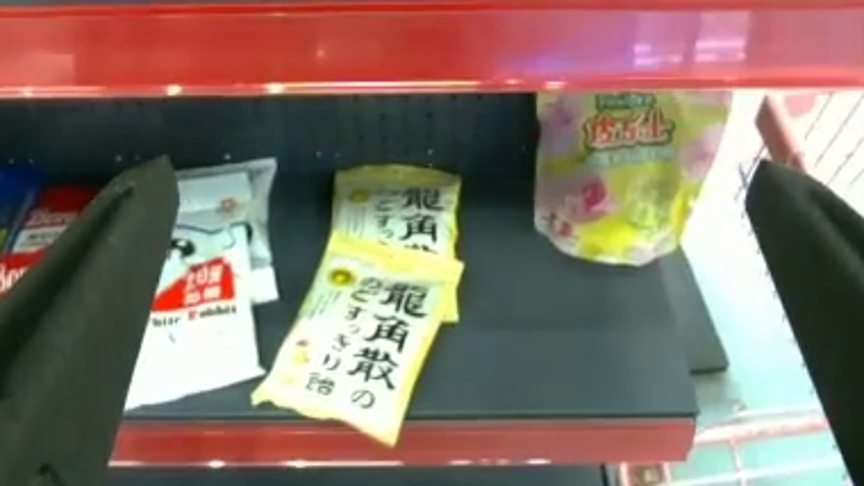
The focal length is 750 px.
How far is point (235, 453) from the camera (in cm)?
65.2
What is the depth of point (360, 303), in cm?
68.8
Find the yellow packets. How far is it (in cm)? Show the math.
Location: (385, 312)
Opposite edges: (301, 310), (424, 358)
Apparent size = sqrt((424 - 301)**2 + (358 - 310)**2) = 132 px
Real size ~ 12.1 cm
Depth = focal length * real size / apparent size = 750 * 12.1 / 132 = 68.8 cm
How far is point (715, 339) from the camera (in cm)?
125.4
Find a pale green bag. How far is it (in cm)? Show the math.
Location: (633, 162)
Opposite edges: (535, 178), (705, 178)
Apparent size = 705 - 535 = 170 px
Real size ~ 15.5 cm
Depth = focal length * real size / apparent size = 750 * 15.5 / 170 = 68.4 cm
